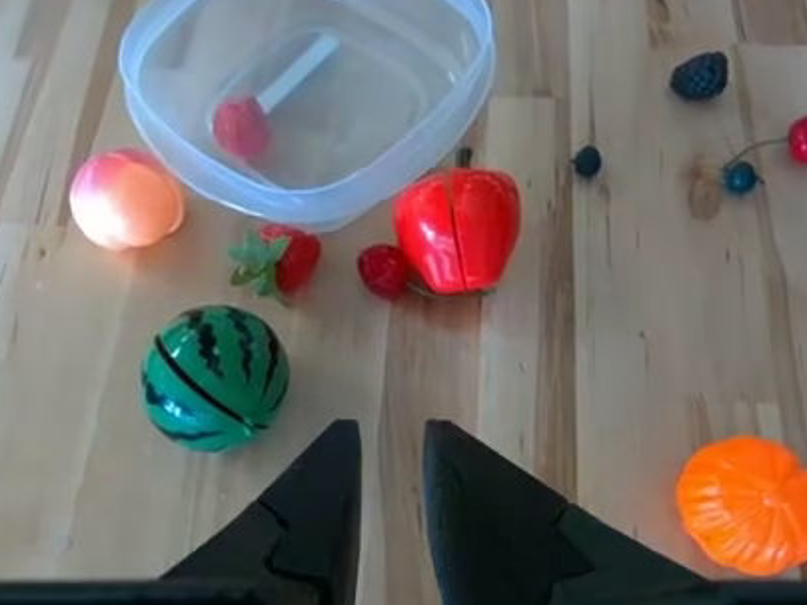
If this photo were cropped to just its right half, would most of the strawberry at (280, 252) survive the crop?
=> no
Turn the picture a quarter turn clockwise: would the strawberry at (280, 252) be below or above the glowing peach-coloured ball at (124, 192)?
=> below
